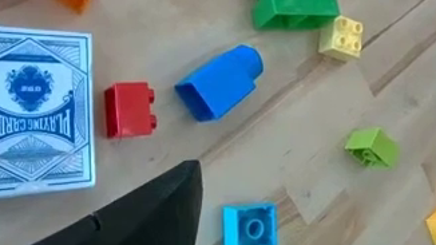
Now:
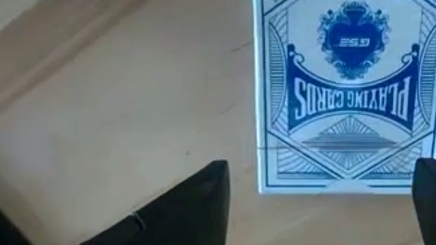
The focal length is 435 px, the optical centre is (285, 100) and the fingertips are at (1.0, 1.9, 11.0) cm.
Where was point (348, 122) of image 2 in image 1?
[30, 139]
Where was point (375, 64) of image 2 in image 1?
[45, 102]
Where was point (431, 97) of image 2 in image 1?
[84, 121]
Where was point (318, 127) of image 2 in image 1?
[7, 145]
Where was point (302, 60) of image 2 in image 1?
out of view
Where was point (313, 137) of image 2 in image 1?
[3, 151]
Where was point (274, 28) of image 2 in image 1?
out of view
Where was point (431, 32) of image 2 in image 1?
[79, 84]
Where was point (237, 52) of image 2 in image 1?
out of view
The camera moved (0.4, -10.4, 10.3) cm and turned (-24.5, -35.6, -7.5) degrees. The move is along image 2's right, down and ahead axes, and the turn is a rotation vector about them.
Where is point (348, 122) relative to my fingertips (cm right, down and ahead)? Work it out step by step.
In image 1: (30, 139)
Lens distortion: small
Corrected for the turn = (30, 139) rotated by (24.5, 35.6, 7.5) degrees = (332, -65)
Disparity in y = -65 - 122 = -187 px
Pixels from centre = -65 - 100 = -165 px
Depth = (focal length * move down - pixels from centre * move ahead) / disparity = (435 * (-10.4) - (-165) * 10.3) / (-187) = (-4524 - (-1699.5)) / (-187) = -2824.5 / (-187) = 15.1 cm
Right of the camera = (x - centre x) * depth / focal length = (348 - 285) * 15.1 / 435 = 2.2 cm
Down from the camera = (y - centre y) * depth / focal length = (122 - 100) * 15.1 / 435 = 0.8 cm
From the fingertips = (right, down, depth) - fingertips = (2.2, 0.8, 15.1) - (1.0, 1.9, 11.0) = (1.2, -1.1, 4.1) cm
Between the fingers? no
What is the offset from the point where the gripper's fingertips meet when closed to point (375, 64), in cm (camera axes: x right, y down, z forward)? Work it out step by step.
In image 1: (45, 102)
Lens distortion: small
Corrected for the turn = (45, 102) rotated by (24.5, 35.6, 7.5) degrees = (346, -103)
Disparity in y = -103 - 64 = -167 px
Pixels from centre = -103 - 100 = -203 px
Depth = (focal length * move down - pixels from centre * move ahead) / disparity = (435 * (-10.4) - (-203) * 10.3) / (-167) = (-4524 - (-2090.9)) / (-167) = -2433.1 / (-167) = 14.6 cm
Right of the camera = (x - centre x) * depth / focal length = (375 - 285) * 14.6 / 435 = 3.0 cm
Down from the camera = (y - centre y) * depth / focal length = (64 - 100) * 14.6 / 435 = -1.2 cm
From the fingertips = (right, down, depth) - fingertips = (3.0, -1.2, 14.6) - (1.0, 1.9, 11.0) = (2.0, -3.1, 3.6) cm
Between the fingers? no
